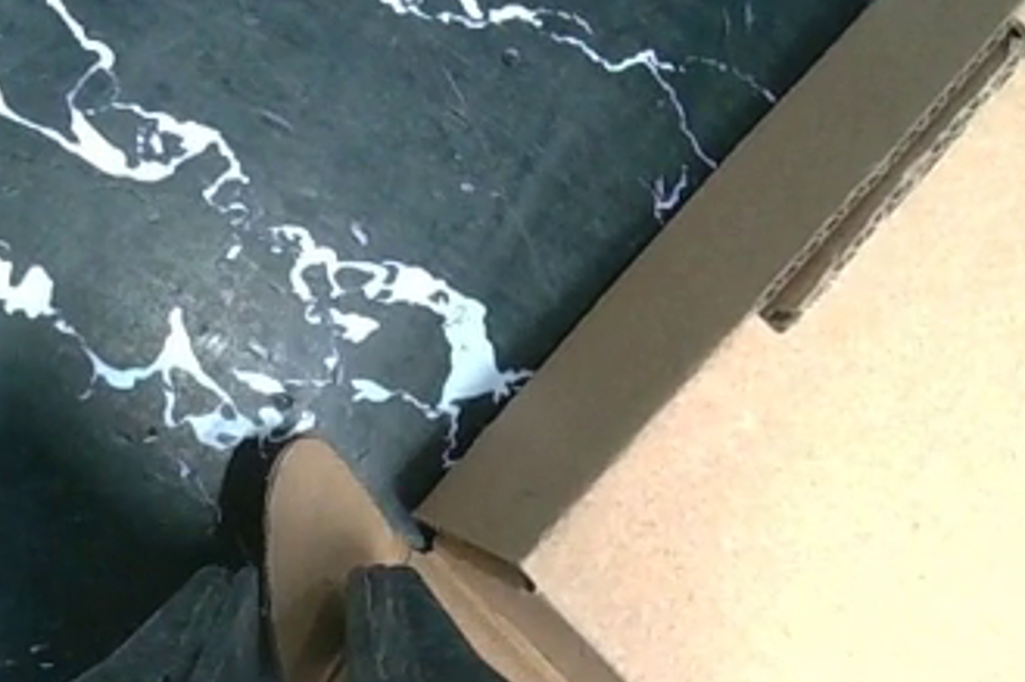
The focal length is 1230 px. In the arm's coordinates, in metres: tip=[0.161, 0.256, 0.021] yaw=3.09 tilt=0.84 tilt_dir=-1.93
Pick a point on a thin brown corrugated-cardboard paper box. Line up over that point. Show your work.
Thin brown corrugated-cardboard paper box: pixel (942, 449)
Going straight down, the gripper lands at: (282, 578)
Gap right in the image: about 0.073 m
Gap up in the image: about 0.017 m
Image right, in the arm's axes = (cos(yaw), sin(yaw)) = (cos(3.09), sin(3.09)) = (-0.999, 0.052)
Image up, in the arm's axes = (-sin(yaw), cos(yaw)) = (-0.052, -0.999)
Move = gap right * image right + gap up * image up = 0.073 * (-0.999, 0.052) + 0.017 * (-0.052, -0.999) = (-0.074, -0.013) m
Goal = tip + move = (0.161, 0.256) + (-0.074, -0.013) = (0.087, 0.243) m
Distance to move = sqrt((-0.074)^2 + (-0.013)^2) = 0.075 m
Lined up to begin with (within 0.02 m)? 0.075 >= 0.02, so no
